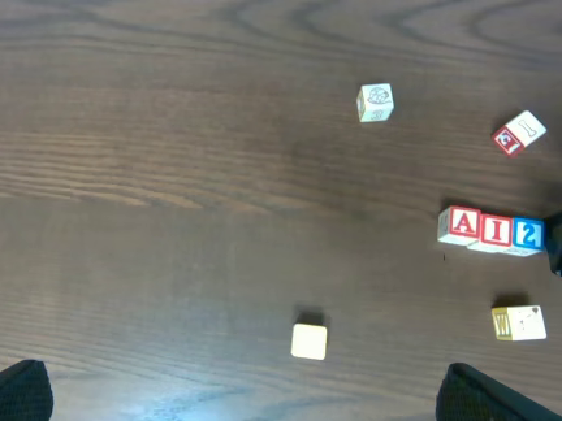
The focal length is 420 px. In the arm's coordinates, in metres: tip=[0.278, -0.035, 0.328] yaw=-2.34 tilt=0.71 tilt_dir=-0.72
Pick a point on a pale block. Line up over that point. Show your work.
Pale block: at (307, 333)
Spot straight below the gripper: (251, 352)
Gap right in the image ≈ 0.053 m
Gap up in the image ≈ 0.019 m
Image right, in the arm's axes = (cos(yaw), sin(yaw)) = (cos(-2.34), sin(-2.34)) = (-0.696, -0.718)
Image up, in the arm's axes = (-sin(yaw), cos(yaw)) = (0.718, -0.696)
Move = gap right × image right + gap up × image up = 0.053 × (-0.696, -0.718) + 0.019 × (0.718, -0.696) = (-0.023, -0.051) m
Goal = tip + move = (0.278, -0.035) + (-0.023, -0.051) = (0.255, -0.086) m
Length of the move = √((-0.023)² + (-0.051)²) = 0.056 m
Lined up before the move (within 0.02 m)? 0.056 ≥ 0.02, so no
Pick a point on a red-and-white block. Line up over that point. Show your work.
Red-and-white block: at (458, 231)
Spot straight below the gripper: (251, 352)
Gap right in the image ≈ 0.200 m
Gap up in the image ≈ 0.116 m
Image right, in the arm's axes = (cos(yaw), sin(yaw)) = (cos(-2.34), sin(-2.34)) = (-0.696, -0.718)
Image up, in the arm's axes = (-sin(yaw), cos(yaw)) = (0.718, -0.696)
Move = gap right × image right + gap up × image up = 0.200 × (-0.696, -0.718) + 0.116 × (0.718, -0.696) = (-0.056, -0.224) m
Goal = tip + move = (0.278, -0.035) + (-0.056, -0.224) = (0.222, -0.259) m
Length of the move = √((-0.056)² + (-0.224)²) = 0.231 m
Lined up before the move (within 0.02 m)? 0.231 ≥ 0.02, so no
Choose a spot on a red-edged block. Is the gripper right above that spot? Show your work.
Red-edged block: at (495, 225)
Spot straight below the gripper: (251, 352)
Gap right in the image ≈ 0.235 m
Gap up in the image ≈ 0.121 m
Image right, in the arm's axes = (cos(yaw), sin(yaw)) = (cos(-2.34), sin(-2.34)) = (-0.696, -0.718)
Image up, in the arm's axes = (-sin(yaw), cos(yaw)) = (0.718, -0.696)
Move = gap right × image right + gap up × image up = 0.235 × (-0.696, -0.718) + 0.121 × (0.718, -0.696) = (-0.077, -0.253) m
Goal = tip + move = (0.278, -0.035) + (-0.077, -0.253) = (0.201, -0.288) m
Length of the move = √((-0.077)² + (-0.253)²) = 0.264 m
Lined up (within 0.02 m)? 0.264 ≥ 0.02, so no
